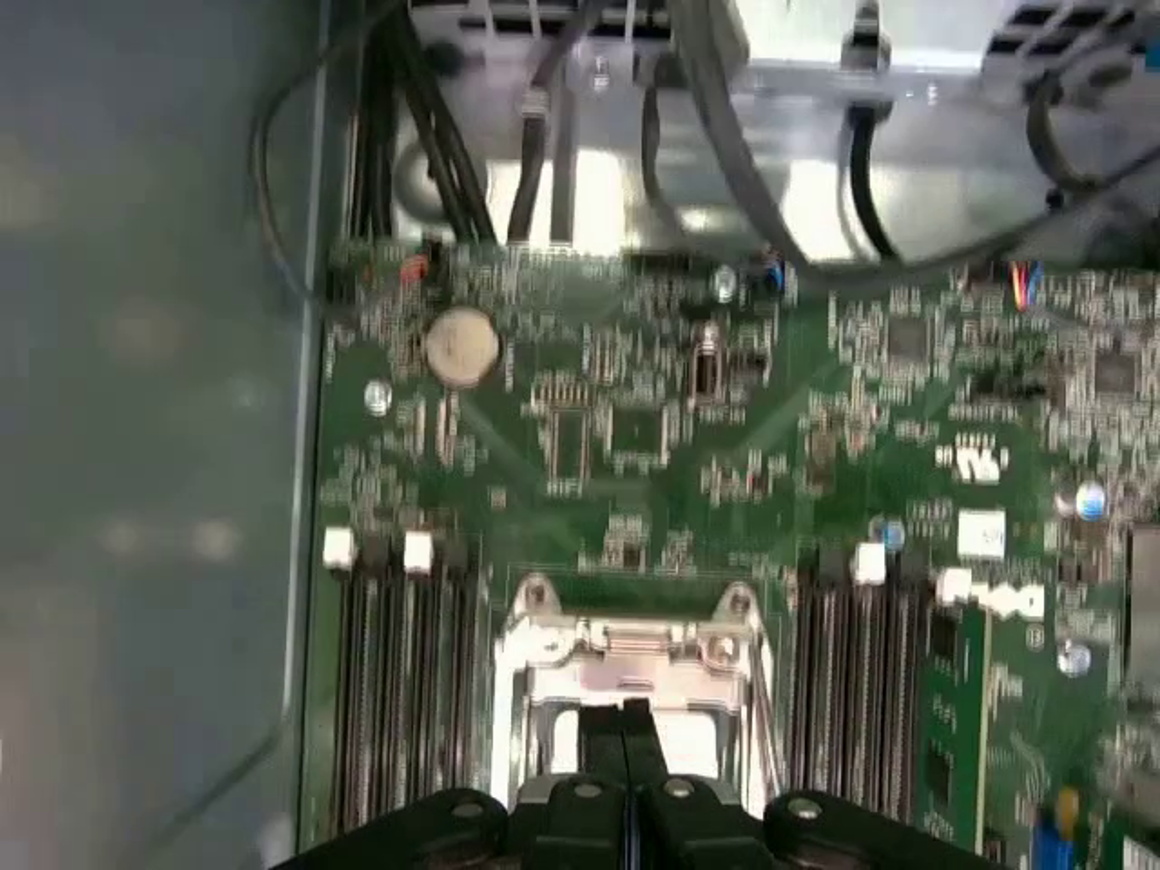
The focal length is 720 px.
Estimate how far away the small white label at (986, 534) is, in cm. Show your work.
Real size ≈ 1.3 cm
Endpoints: (957, 534), (1005, 534)
Apparent size = 1005 - 957 = 48 px
Distance from the camera = focal length × real size / apparent size = 720 × 1.3 / 48 = 19.5 cm
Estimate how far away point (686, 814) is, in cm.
9.8
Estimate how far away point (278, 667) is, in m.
0.185
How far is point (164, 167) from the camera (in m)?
0.128
